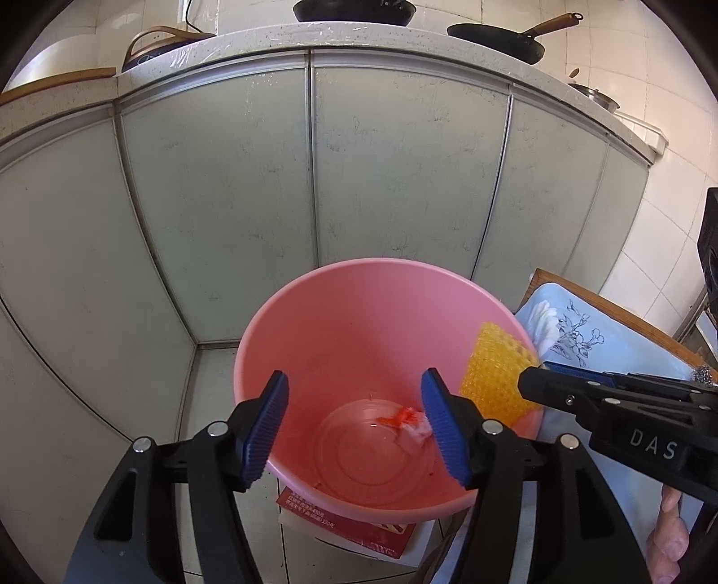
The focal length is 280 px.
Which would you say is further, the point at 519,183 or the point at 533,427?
the point at 519,183

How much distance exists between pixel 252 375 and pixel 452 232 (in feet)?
1.807

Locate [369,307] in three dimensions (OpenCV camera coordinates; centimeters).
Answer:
(1.4, 0.2, 28.8)

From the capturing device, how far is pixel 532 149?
459 millimetres

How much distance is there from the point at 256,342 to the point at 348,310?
0.114m

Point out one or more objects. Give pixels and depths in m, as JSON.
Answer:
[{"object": "crumpled orange-and-white wrapper", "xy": [406, 425], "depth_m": 0.347}, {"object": "pink plastic basin", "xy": [340, 306], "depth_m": 0.276}]

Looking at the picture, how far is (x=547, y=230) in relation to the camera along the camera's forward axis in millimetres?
618

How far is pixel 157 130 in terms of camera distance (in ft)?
1.077

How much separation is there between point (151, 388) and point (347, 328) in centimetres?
47.7

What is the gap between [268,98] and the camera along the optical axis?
350 millimetres

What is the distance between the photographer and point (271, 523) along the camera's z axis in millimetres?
392

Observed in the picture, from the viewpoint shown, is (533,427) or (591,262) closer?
(533,427)

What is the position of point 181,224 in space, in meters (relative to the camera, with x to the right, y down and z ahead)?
(-0.360, -0.165, 0.470)

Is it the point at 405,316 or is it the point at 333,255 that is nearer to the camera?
the point at 405,316

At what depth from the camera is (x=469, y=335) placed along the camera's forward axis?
0.252 metres

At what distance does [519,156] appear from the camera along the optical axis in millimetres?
471

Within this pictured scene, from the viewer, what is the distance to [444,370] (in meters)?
0.294

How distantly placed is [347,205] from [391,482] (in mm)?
477
